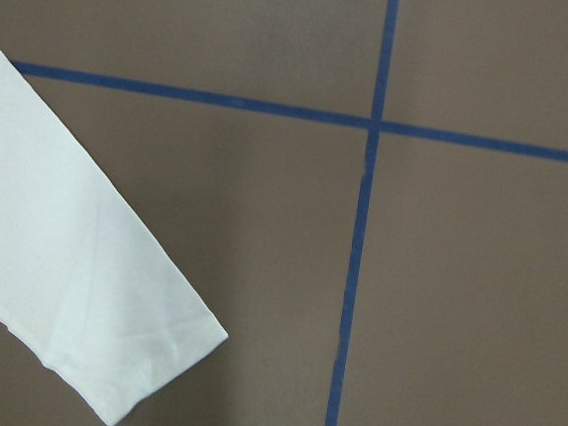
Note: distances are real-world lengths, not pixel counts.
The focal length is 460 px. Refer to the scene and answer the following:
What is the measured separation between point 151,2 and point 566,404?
497 mm

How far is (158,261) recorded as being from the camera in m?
0.39

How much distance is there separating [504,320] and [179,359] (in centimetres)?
27.7

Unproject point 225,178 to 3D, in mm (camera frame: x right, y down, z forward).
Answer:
(-50, -29, 391)

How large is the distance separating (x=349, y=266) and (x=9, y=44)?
1.134 ft

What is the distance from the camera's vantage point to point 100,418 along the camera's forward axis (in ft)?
1.27

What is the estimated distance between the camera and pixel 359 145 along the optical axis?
0.39 metres

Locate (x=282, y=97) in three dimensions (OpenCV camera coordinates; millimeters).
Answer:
(-2, -99, 392)

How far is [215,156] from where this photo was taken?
0.39 metres

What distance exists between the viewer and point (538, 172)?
0.39 m

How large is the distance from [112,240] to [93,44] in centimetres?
16.8

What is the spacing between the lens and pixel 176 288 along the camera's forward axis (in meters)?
0.39

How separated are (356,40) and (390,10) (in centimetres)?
4.0

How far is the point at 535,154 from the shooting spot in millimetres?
394

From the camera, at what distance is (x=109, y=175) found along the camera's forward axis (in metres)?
0.39

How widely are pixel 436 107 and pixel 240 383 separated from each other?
11.40 inches

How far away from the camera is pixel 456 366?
0.39 metres

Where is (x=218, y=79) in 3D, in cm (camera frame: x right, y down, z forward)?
(-5.6, -11.4, 39.1)
